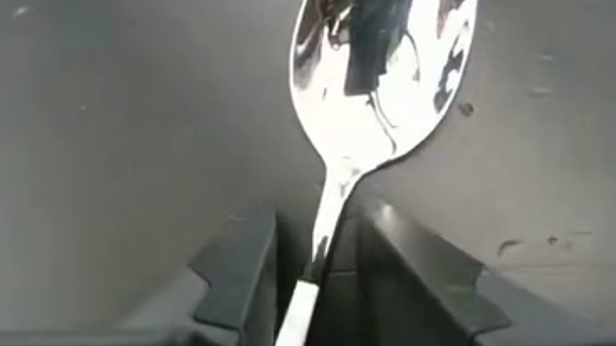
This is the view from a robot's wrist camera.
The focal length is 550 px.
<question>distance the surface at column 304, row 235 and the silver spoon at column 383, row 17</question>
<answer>approx 5.0 cm</answer>
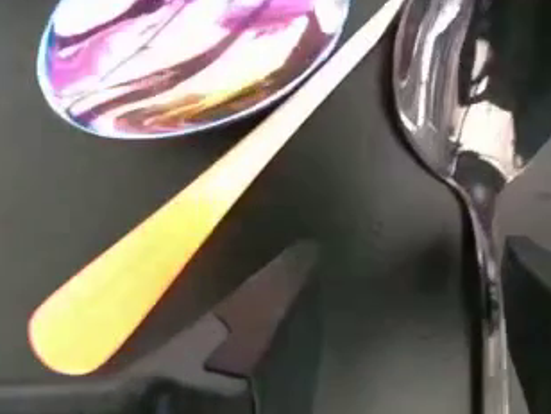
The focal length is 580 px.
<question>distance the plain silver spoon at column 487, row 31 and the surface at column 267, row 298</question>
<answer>approx 7.9 cm</answer>
